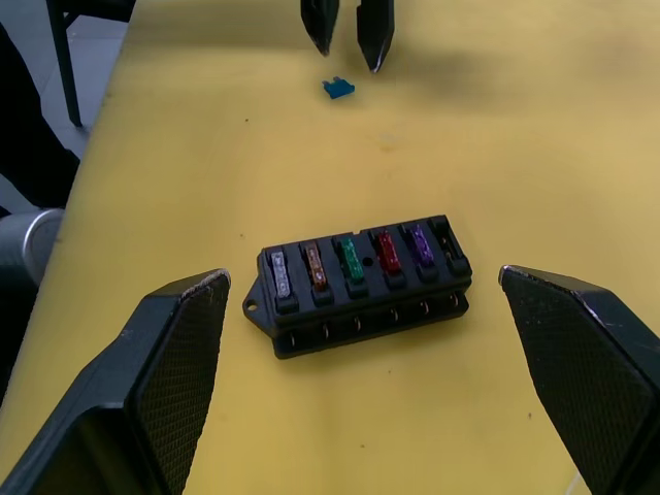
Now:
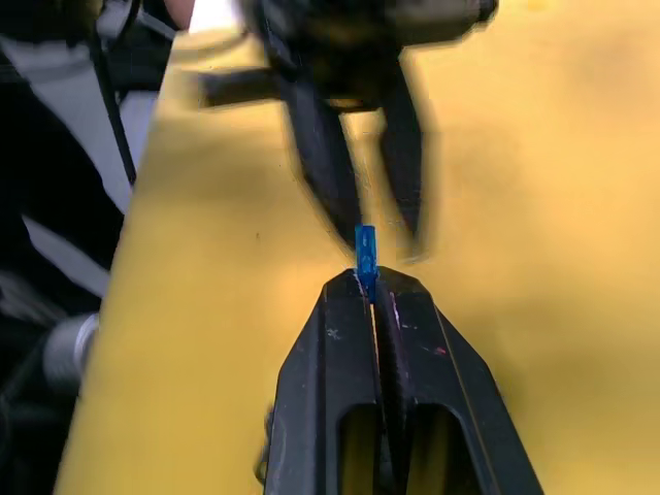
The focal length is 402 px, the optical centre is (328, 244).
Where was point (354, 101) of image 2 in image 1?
out of view
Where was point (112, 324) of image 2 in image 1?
[85, 189]
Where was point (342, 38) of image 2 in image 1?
out of view
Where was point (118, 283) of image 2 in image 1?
[90, 153]
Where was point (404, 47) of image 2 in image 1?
out of view
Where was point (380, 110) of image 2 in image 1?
out of view
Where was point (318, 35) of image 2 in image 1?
out of view
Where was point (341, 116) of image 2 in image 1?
out of view
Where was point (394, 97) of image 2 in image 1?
out of view
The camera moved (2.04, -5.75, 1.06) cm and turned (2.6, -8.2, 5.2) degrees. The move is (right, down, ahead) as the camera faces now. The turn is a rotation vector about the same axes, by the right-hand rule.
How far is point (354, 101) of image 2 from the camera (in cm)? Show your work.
Match in image 1: out of view, so can't triangulate
Depth ~ 14.4 cm
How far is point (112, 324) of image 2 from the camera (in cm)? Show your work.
Match in image 1: (85, 189)
Lens distortion: small
Corrected for the turn = (85, 189) rotated by (-2.6, 8.2, -5.2) degrees = (156, 229)
Shift in y = 229 - 324 = -95 px
Pixels from centre = 229 - 244 = -15 px
Depth = (focal length * move down - pixels from centre * move ahead) / shift = (402 * (-5.75) - (-15) * 1.06) / (-95) = (-2311.5 - (-15.9)) / (-95) = -2295.6 / (-95) = 24.2 cm
